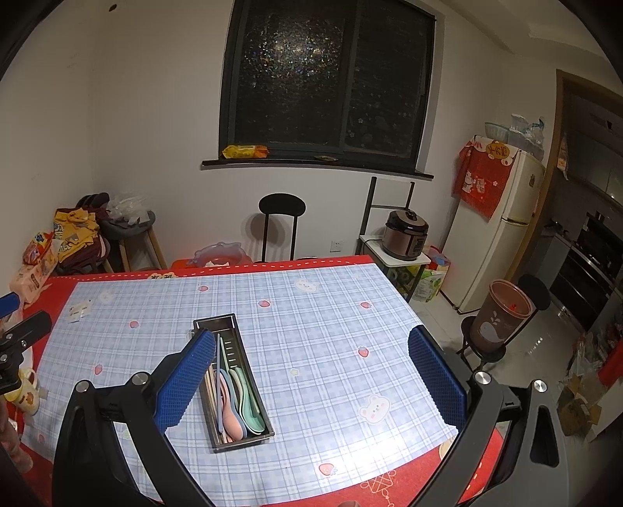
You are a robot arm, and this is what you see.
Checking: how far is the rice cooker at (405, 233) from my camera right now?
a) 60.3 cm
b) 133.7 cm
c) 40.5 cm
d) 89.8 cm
b)
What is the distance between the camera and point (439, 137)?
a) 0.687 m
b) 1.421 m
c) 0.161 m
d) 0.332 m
b)
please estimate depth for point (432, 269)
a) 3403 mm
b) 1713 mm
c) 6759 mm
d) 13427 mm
b)
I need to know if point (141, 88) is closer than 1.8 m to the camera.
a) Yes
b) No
a)
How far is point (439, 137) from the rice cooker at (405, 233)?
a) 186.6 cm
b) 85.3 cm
b)
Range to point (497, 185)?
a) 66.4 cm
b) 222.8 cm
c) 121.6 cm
c)
